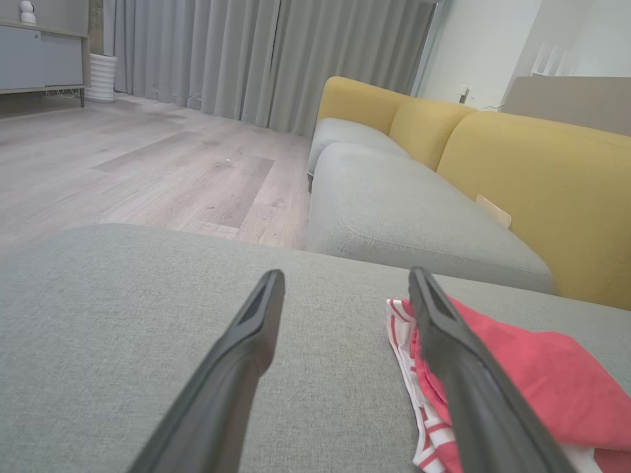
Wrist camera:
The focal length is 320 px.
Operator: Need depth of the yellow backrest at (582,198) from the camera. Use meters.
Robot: Measured from the camera, the yellow backrest at (582,198) is 0.735m away.
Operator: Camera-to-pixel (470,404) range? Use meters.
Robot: The z-distance from the camera to pixel (470,404) is 0.060m.
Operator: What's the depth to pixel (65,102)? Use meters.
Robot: The camera is separated from pixel (65,102) by 2.580m.
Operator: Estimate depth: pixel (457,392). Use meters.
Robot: The z-distance from the camera to pixel (457,392) is 0.067m.
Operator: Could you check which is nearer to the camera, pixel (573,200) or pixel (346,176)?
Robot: Looking at pixel (573,200) and pixel (346,176), the camera sits closer to pixel (573,200).
